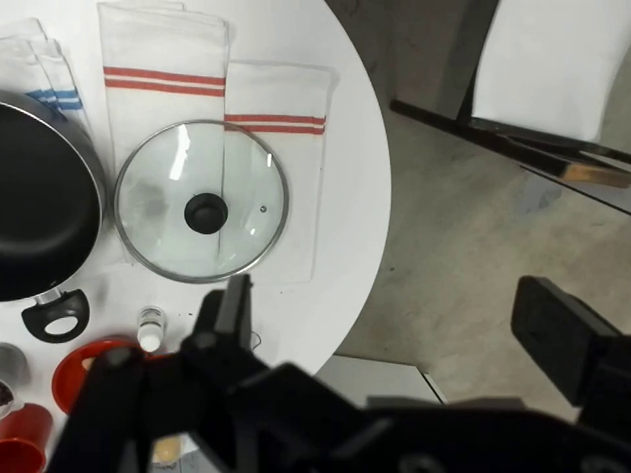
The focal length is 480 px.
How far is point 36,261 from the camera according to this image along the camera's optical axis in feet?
2.099

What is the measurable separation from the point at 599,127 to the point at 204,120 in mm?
988

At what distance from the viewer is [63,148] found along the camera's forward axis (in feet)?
1.997

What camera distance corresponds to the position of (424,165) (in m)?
1.492

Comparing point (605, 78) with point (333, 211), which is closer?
point (333, 211)

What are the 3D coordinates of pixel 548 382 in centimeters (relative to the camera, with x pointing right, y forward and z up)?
(94.5, 201.4, -59.6)

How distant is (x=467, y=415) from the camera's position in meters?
0.096

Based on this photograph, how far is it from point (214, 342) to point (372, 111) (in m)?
0.621

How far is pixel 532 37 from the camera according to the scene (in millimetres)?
1032

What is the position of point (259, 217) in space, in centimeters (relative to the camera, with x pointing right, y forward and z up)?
(-8.4, 71.1, 2.8)

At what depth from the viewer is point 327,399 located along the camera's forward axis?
3.52 inches

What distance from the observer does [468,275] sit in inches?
66.76

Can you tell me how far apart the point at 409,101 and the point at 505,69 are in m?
0.386

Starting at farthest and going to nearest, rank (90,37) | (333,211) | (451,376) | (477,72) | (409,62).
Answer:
(451,376), (409,62), (477,72), (333,211), (90,37)

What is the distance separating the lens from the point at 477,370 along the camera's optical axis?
1889mm

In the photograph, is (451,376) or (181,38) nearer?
(181,38)

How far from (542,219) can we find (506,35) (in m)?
0.847

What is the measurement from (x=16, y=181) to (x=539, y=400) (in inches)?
82.08

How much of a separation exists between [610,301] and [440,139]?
103.1 cm

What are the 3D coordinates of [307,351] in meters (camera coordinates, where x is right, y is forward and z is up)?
(-0.015, 0.833, -0.200)

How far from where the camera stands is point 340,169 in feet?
2.342

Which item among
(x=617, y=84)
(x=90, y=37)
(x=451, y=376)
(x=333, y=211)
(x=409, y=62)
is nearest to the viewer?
(x=90, y=37)

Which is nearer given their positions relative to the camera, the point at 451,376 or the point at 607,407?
the point at 607,407
